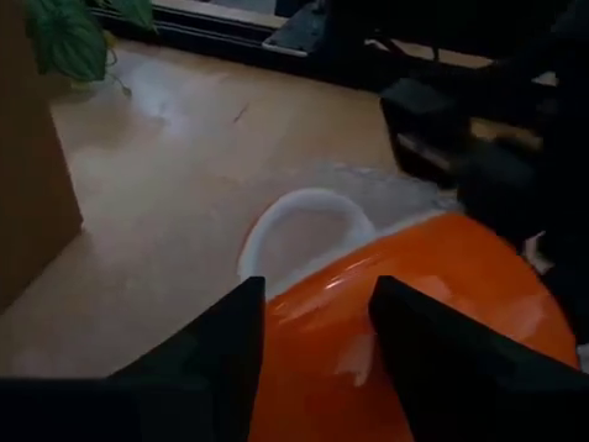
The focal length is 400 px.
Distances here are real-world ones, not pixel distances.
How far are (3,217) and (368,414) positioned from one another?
165 mm

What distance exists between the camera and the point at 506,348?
6.7cm

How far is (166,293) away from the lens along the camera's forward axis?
19.6 centimetres

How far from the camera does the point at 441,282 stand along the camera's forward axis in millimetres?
118

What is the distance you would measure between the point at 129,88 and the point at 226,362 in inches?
13.20

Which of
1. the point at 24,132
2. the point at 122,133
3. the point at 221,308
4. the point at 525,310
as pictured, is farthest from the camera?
the point at 122,133

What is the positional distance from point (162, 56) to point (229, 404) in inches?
15.74

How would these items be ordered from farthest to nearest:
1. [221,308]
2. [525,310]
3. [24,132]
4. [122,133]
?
[122,133] > [24,132] > [525,310] > [221,308]

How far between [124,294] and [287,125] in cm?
19.6

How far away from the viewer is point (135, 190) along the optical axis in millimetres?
248

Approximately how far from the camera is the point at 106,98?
323 mm

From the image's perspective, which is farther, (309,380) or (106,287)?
(106,287)

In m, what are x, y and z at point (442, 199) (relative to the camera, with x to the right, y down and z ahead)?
(0.103, -0.015, 0.280)

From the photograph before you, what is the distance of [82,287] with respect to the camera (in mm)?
192

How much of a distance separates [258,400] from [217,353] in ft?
0.158

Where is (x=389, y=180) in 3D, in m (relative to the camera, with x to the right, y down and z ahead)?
(0.069, -0.029, 0.295)

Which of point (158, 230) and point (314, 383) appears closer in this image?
point (314, 383)

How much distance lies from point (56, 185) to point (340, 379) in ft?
0.555

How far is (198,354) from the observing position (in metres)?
0.063

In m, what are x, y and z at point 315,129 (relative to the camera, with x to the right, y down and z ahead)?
(0.017, -0.077, 0.335)

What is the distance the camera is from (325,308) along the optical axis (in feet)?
0.363

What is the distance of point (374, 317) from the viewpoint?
0.107 meters

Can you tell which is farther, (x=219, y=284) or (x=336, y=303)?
(x=219, y=284)
